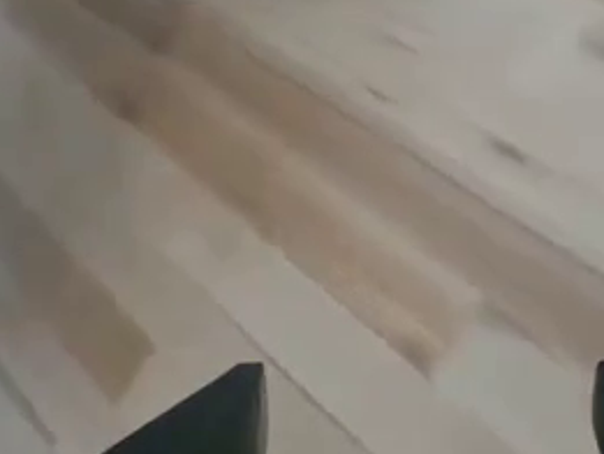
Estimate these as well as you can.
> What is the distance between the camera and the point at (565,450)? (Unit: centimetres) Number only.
28.7
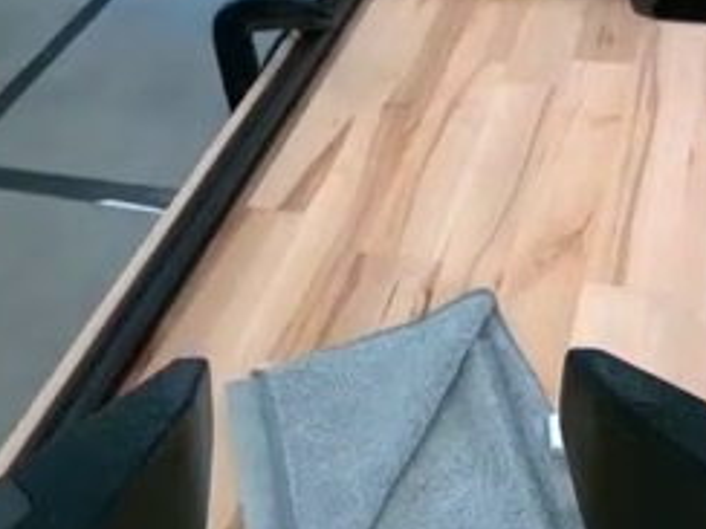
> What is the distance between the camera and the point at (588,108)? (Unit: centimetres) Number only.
63.8
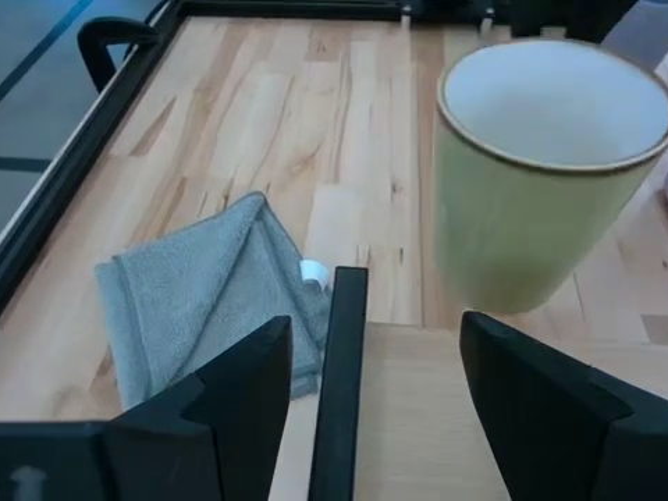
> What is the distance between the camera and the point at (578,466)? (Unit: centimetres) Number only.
6.3
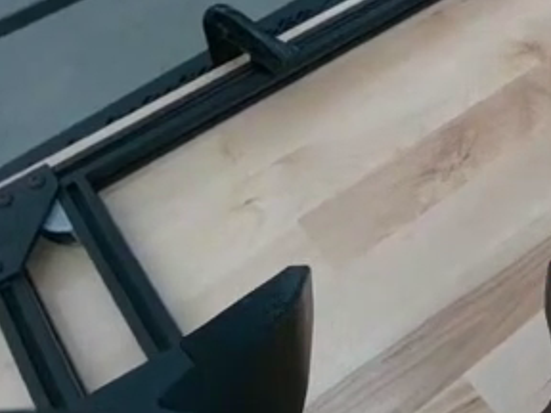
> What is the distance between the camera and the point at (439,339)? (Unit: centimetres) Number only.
32.9
